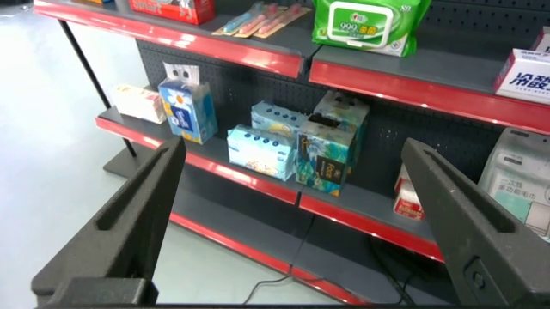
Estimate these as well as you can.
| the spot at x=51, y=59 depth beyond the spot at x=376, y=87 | 176.4 cm |
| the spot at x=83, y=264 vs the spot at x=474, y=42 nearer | The spot at x=83, y=264 |
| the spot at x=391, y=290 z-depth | 96.9 cm |
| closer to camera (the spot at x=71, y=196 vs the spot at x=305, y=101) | The spot at x=305, y=101 |
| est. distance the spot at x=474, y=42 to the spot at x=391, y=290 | 79.9 cm |
